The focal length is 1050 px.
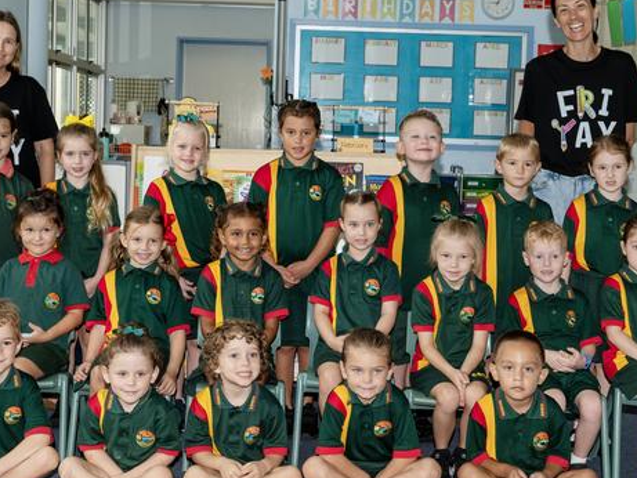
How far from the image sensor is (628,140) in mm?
3925

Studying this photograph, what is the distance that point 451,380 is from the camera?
11.2 feet

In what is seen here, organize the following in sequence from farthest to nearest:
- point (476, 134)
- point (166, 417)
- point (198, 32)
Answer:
point (198, 32)
point (476, 134)
point (166, 417)

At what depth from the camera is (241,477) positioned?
303 centimetres

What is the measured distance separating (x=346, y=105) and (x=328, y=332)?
13.5 ft

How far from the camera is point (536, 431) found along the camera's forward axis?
3174 millimetres

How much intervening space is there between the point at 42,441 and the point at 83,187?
118 cm

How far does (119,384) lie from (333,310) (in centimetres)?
89

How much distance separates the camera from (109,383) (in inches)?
123

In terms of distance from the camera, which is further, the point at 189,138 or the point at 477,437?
the point at 189,138

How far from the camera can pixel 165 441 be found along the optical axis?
10.1 feet

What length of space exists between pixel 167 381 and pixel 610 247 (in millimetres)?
1647

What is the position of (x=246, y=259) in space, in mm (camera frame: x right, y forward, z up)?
(-250, 3632, -70)

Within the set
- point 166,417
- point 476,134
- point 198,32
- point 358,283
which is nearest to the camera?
point 166,417

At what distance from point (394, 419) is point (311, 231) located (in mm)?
1027

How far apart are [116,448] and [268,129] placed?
4183 millimetres

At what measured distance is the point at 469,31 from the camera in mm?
7480

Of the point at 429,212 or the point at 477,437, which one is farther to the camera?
the point at 429,212

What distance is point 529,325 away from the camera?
3586 millimetres

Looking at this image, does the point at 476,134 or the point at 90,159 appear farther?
the point at 476,134

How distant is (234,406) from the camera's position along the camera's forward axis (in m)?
3.12

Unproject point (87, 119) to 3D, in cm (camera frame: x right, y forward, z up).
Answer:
(-112, 503, 58)

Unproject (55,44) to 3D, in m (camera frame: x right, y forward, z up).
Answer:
(-2.76, 10.90, 2.04)
